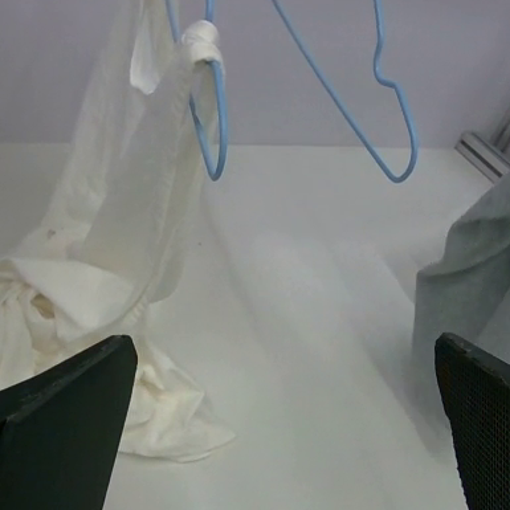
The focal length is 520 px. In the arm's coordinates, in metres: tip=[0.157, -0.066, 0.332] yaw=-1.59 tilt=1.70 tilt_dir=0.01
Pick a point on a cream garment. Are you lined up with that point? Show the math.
Cream garment: pixel (103, 256)
Going straight down, the gripper lands: below the image
Gap right in the image ~ -0.105 m
Gap up in the image ~ 0.228 m
Image right, in the arm's axes = (cos(yaw), sin(yaw)) = (cos(-1.59), sin(-1.59)) = (-0.019, -1.000)
Image up, in the arm's axes = (-sin(yaw), cos(yaw)) = (1.000, -0.019)
Move = gap right * image right + gap up * image up = -0.105 * (-0.019, -1.000) + 0.228 * (1.000, -0.019) = (0.230, 0.101) m
Target = tip + move = (0.157, -0.066) + (0.230, 0.101) = (0.387, 0.035) m
Distance to move = sqrt(0.230**2 + 0.101**2) = 0.251 m
Lined up (within 0.02 m)? 0.251 >= 0.02, so no
